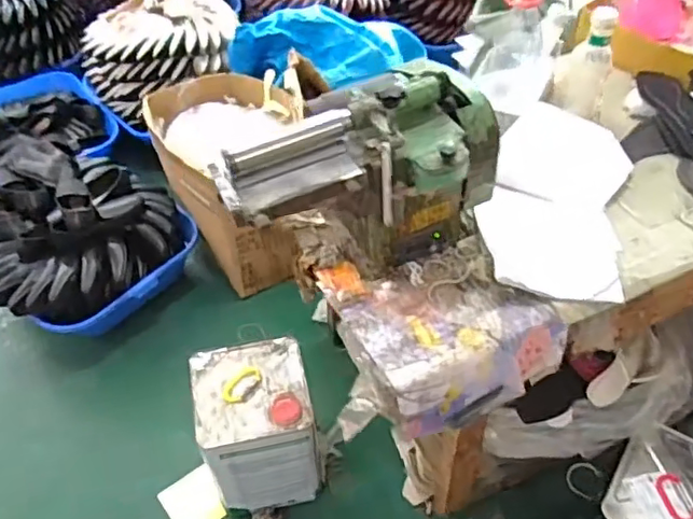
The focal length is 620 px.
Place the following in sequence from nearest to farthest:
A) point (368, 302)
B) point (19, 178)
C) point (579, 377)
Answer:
point (368, 302) < point (579, 377) < point (19, 178)

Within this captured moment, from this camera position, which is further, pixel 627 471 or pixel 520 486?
pixel 520 486

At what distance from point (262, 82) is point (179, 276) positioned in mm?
639

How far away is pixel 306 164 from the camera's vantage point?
83.5 cm

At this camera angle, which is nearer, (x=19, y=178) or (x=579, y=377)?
(x=579, y=377)

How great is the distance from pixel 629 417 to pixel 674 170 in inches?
17.75

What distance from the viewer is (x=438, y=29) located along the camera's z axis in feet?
7.708

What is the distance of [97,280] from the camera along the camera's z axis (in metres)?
1.550

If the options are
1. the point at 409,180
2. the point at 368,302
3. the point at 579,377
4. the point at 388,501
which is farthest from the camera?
the point at 388,501

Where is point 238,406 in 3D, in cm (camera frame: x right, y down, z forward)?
(-21.9, 29.7, 120.9)

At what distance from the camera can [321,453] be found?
147.0 cm

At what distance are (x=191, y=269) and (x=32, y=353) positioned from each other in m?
0.524

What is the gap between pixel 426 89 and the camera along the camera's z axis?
0.848 m

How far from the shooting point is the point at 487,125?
892mm

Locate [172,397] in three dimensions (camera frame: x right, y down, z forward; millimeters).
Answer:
(-517, 413, 1779)

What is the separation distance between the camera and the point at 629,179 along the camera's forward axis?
3.676 feet

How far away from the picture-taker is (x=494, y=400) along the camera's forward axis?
0.992 m

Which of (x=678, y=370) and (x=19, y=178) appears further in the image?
(x=19, y=178)

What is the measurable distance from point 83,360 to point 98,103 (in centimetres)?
90.7

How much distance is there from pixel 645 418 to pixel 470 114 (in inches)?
26.64

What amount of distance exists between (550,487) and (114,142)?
170.3cm

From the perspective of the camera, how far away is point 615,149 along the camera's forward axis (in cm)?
112.6

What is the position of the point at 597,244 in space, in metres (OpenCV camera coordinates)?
(0.412, -0.020, 1.046)
